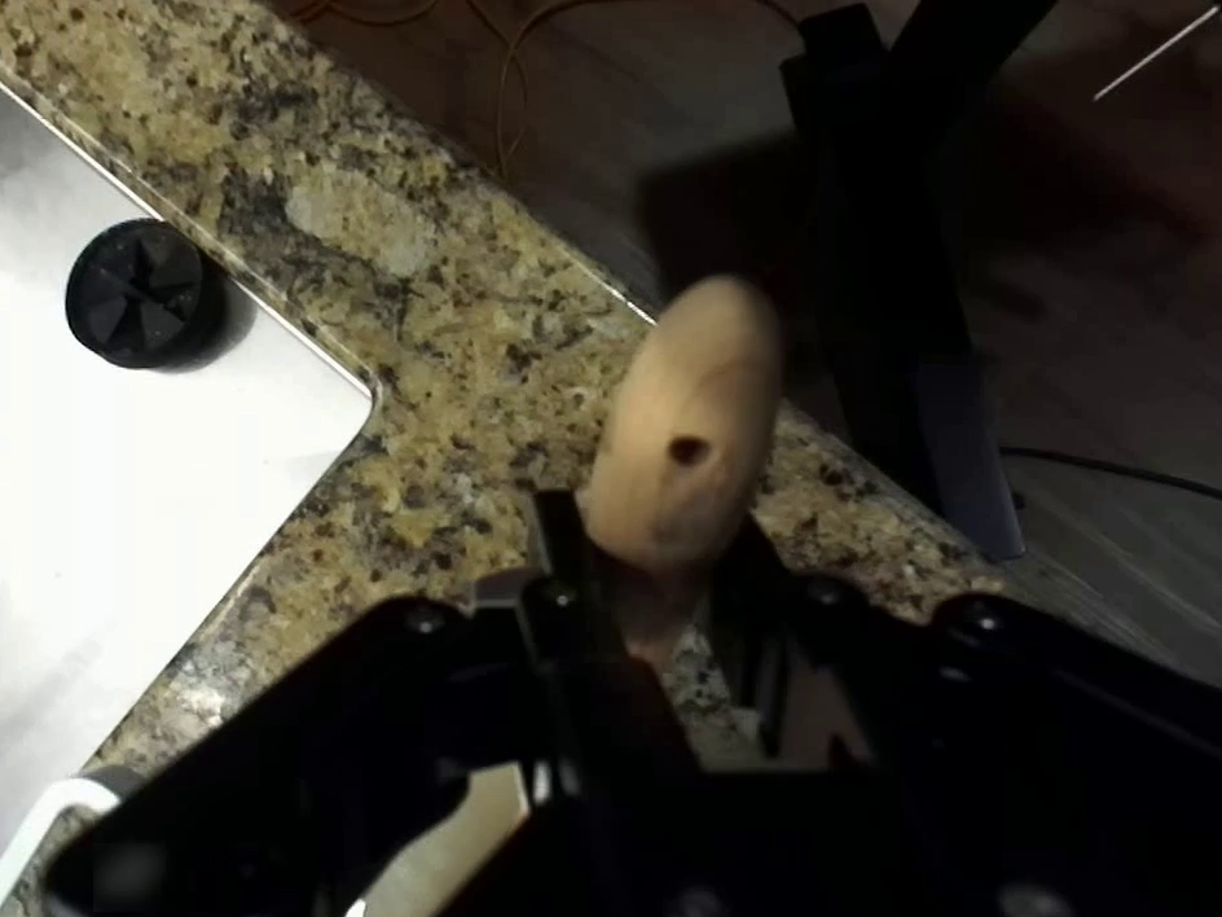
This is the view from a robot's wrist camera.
the black stopper near [141, 297], width
Use inches.
Answer: Probably around 3.4 inches.
Of the cooking stick near [693, 413] and the steel sink near [25, 429], which lies nearer to the camera?
Answer: the cooking stick
If you stretched a string from the steel sink near [25, 429] straight to the black stopper near [141, 297], how long would it be (inches)?
Answer: Estimated: 4.5 inches.
